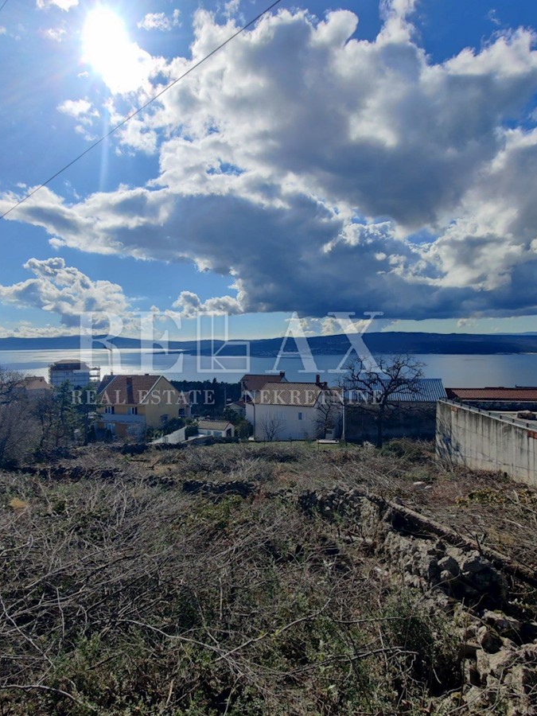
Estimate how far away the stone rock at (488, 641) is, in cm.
318.6
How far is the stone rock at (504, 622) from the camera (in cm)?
335.7
